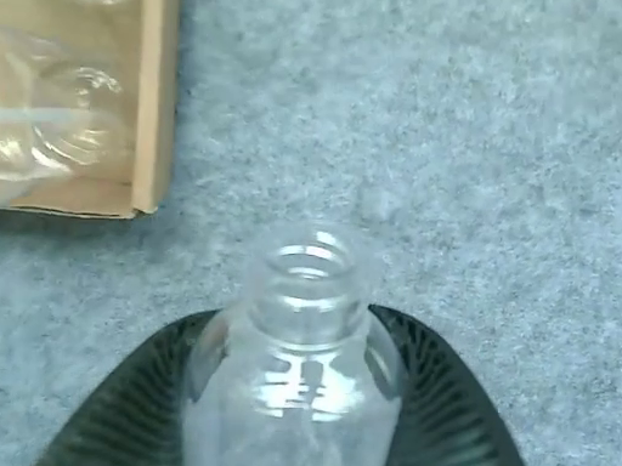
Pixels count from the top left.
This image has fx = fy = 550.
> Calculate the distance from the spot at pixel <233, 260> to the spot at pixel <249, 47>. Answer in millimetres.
77 mm
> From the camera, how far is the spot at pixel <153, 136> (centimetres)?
15.4 cm
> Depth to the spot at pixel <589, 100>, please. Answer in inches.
7.8 in
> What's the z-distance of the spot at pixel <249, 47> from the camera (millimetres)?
189 mm
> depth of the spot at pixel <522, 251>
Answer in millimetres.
211 mm
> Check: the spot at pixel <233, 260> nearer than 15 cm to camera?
No
